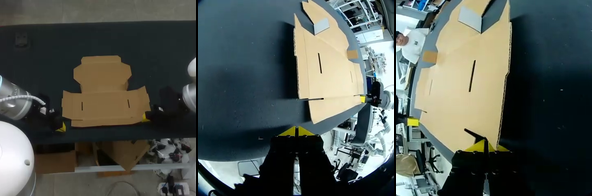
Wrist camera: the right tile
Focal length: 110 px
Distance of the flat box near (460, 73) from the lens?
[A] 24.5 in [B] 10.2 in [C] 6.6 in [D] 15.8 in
[C]
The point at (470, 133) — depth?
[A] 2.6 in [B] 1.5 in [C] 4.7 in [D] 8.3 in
[C]
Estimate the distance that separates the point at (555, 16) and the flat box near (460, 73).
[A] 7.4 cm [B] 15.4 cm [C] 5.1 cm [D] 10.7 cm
[B]
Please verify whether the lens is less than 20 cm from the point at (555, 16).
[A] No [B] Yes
[B]
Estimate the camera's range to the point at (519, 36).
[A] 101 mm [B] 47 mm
[A]
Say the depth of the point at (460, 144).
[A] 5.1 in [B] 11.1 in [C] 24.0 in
[A]
